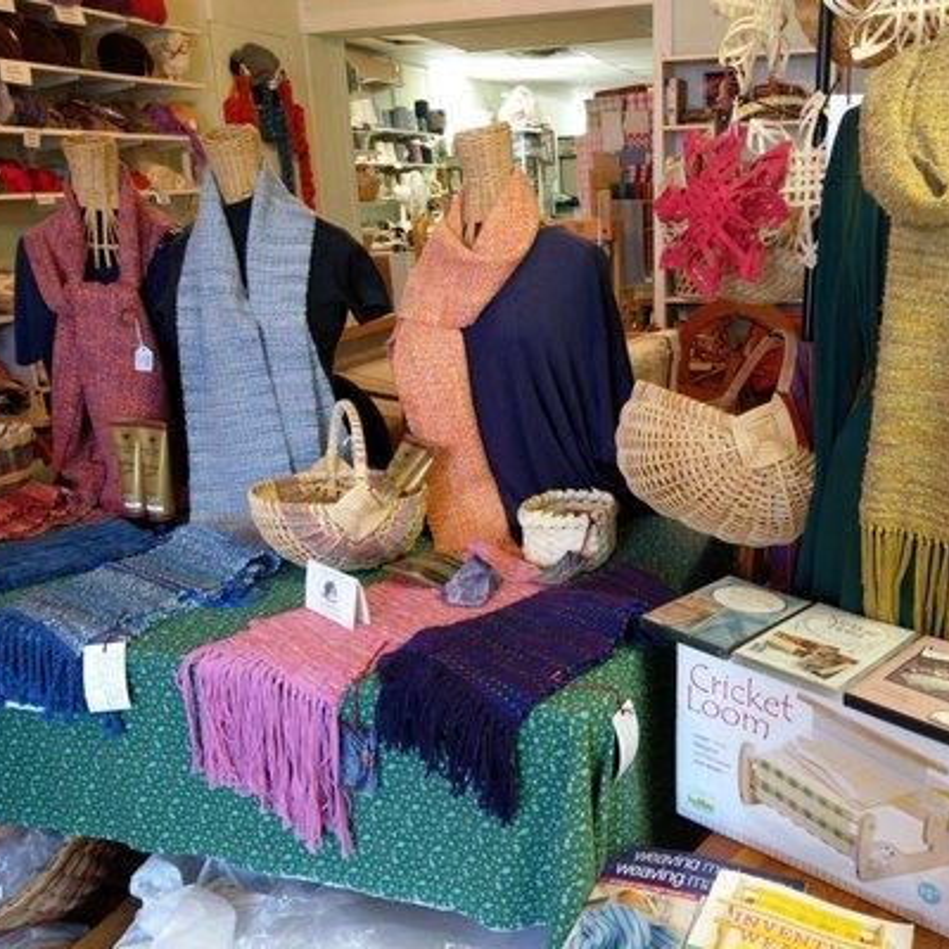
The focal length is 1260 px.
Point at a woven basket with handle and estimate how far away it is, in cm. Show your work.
Pixel: (722, 451)
Endpoints: (648, 383), (784, 542)
Apparent size = sqrt((784 - 648)^2 + (542 - 383)^2) = 209 px
True size: about 27.8 cm
Distance = focal length * true size / apparent size = 1260 * 27.8 / 209 = 167.6 cm
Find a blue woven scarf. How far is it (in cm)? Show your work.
Pixel: (247, 352)
Endpoints: (243, 520), (264, 169)
Apparent size = sqrt((264 - 243)^2 + (520 - 169)^2) = 352 px
True size: about 59.0 cm
Distance = focal length * true size / apparent size = 1260 * 59.0 / 352 = 211.2 cm
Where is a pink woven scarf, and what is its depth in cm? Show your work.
Pixel: (444, 361)
Endpoints: (444, 551), (463, 195)
Apparent size = sqrt((463 - 444)^2 + (551 - 195)^2) = 357 px
True size: about 57.3 cm
Distance = focal length * true size / apparent size = 1260 * 57.3 / 357 = 202.2 cm
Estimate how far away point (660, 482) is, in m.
1.687
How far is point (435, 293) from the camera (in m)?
2.016
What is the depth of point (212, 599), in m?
1.934
